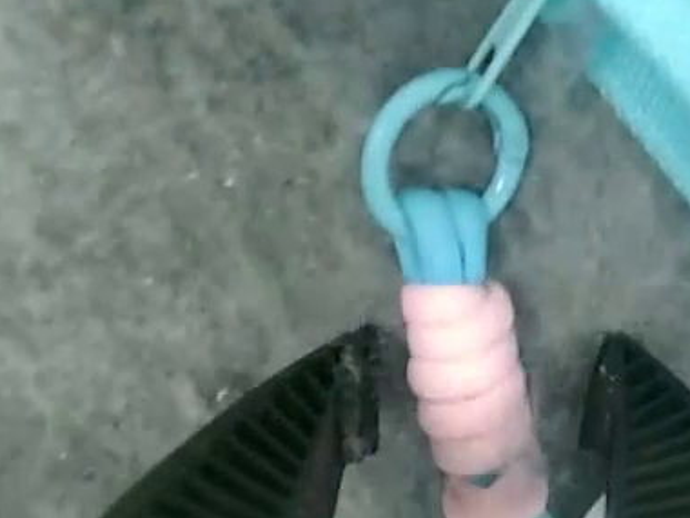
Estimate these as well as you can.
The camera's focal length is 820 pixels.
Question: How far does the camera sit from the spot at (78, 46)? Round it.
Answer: 11 centimetres

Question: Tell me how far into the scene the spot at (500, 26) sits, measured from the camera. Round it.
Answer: 10 centimetres

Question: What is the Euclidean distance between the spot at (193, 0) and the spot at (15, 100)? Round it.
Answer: 3 centimetres

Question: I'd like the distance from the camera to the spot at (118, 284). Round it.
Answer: 12 centimetres

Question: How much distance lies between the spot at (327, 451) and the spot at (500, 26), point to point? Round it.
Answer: 6 centimetres

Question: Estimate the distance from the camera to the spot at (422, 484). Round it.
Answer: 12 centimetres

